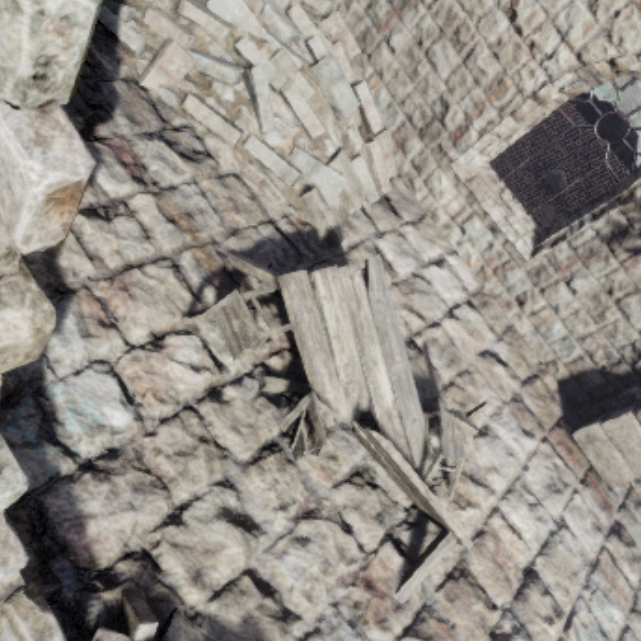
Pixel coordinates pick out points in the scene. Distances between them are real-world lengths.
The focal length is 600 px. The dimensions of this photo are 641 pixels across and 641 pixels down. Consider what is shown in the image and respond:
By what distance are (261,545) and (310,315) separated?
8.43 feet

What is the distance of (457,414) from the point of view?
26.1ft

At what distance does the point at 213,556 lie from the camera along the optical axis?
5517 mm

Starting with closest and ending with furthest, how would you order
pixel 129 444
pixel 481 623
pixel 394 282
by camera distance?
pixel 129 444 < pixel 481 623 < pixel 394 282

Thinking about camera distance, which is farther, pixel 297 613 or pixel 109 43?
pixel 109 43

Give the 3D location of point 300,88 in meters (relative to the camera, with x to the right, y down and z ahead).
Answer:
(-0.35, -3.42, 9.05)

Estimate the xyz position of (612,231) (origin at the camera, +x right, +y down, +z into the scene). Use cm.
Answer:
(428, -129, 961)

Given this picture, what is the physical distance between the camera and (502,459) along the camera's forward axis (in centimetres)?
891

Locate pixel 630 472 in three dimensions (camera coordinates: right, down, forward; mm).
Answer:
(4731, 2388, 9815)

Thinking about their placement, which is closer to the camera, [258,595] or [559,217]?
[258,595]

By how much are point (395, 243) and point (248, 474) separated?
17.2ft

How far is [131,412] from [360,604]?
315 cm

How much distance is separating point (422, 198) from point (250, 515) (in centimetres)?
710

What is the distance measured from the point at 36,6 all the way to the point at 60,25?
0.08 metres

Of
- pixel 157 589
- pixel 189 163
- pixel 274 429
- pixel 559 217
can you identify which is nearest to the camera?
pixel 157 589

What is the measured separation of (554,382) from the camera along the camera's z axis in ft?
35.5

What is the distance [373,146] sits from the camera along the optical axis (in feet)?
33.2

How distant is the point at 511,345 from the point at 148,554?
741cm

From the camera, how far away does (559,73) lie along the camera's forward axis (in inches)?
366

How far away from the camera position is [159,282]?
6707 mm

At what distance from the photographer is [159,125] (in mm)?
7889

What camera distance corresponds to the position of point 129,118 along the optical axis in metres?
7.60

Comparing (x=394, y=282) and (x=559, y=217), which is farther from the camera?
(x=559, y=217)
